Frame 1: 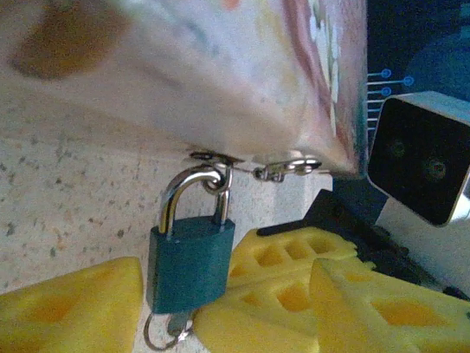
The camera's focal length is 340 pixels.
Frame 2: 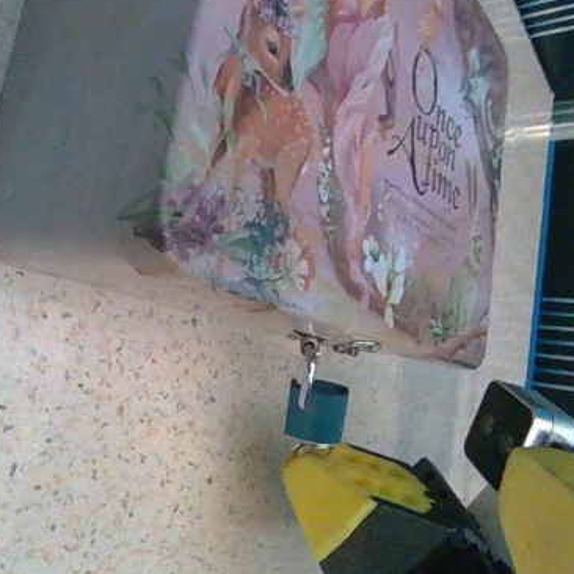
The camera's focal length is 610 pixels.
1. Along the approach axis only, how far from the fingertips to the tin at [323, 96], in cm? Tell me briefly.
Roughly 11.9 cm.
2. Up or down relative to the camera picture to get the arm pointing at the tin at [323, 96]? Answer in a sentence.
It's up.
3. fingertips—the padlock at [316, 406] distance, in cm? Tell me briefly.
Roughly 16.8 cm.
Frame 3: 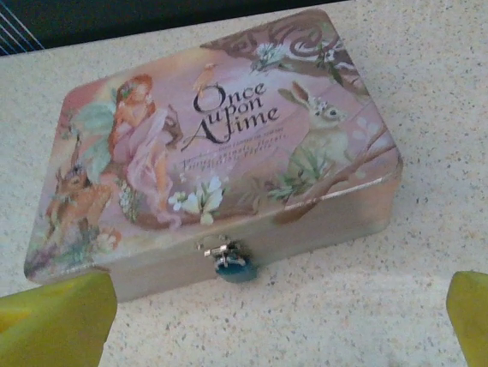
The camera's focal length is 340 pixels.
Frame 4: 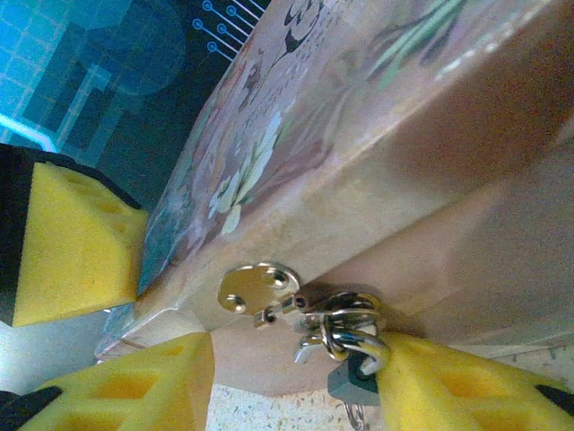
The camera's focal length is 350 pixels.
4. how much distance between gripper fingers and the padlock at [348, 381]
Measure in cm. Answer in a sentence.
The fingertips are 1.6 cm from the padlock at [348, 381].
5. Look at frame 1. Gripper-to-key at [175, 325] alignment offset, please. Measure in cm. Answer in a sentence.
Jog 1.6 cm to the left and 2.7 cm down.
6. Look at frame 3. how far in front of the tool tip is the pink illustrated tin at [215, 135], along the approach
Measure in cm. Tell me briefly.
15.1 cm ahead.
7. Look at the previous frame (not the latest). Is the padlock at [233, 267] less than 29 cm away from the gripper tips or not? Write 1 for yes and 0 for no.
1
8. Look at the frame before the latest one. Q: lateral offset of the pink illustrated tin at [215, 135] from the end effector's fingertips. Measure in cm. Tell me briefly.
Approximately 4.4 cm to the left.
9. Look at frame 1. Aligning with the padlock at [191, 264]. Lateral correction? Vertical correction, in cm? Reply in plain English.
0.9 cm to the left and 0.3 cm up to line up with the padlock at [191, 264].
